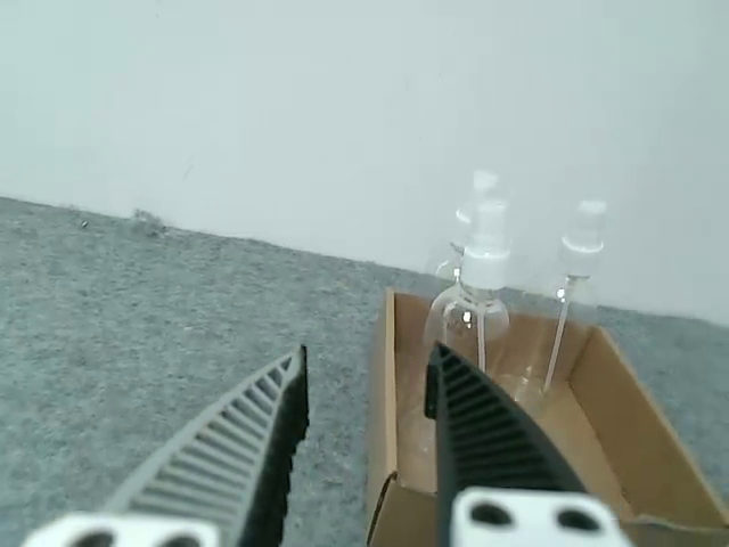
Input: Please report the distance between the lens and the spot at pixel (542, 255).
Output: 55.7 centimeters
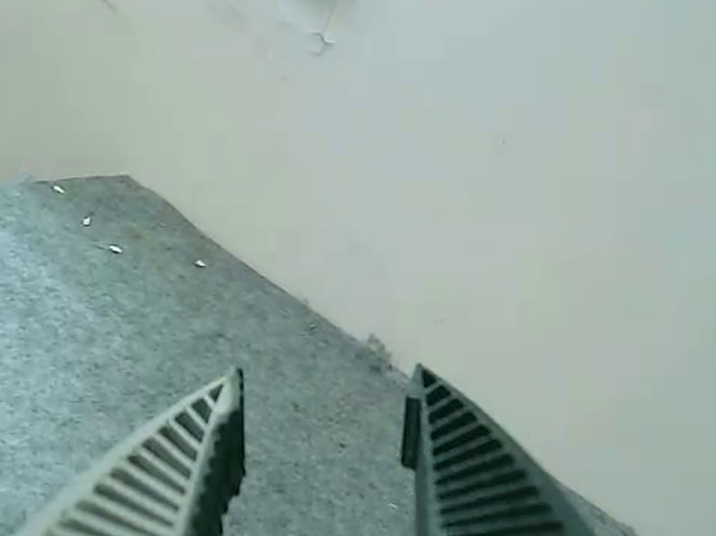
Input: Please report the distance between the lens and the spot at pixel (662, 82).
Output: 47.3 centimeters
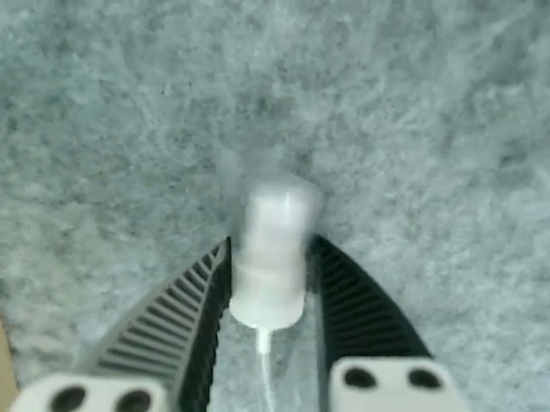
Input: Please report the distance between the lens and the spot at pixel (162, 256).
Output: 13.0 centimeters
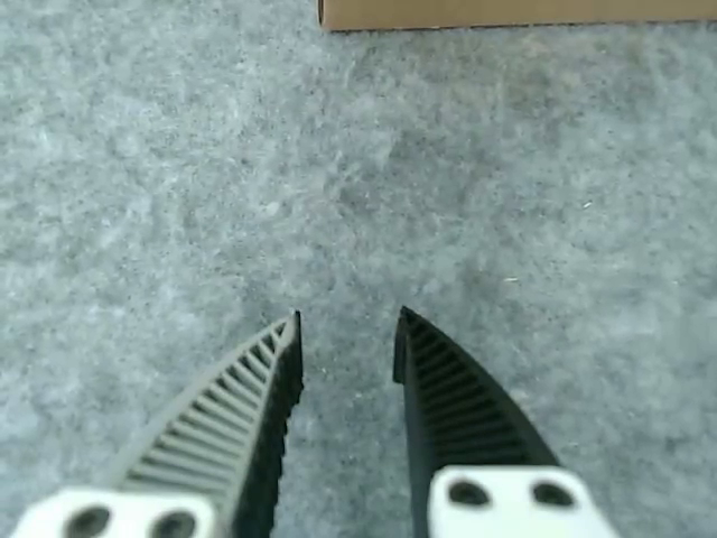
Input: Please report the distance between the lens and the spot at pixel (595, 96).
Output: 19.0 centimeters
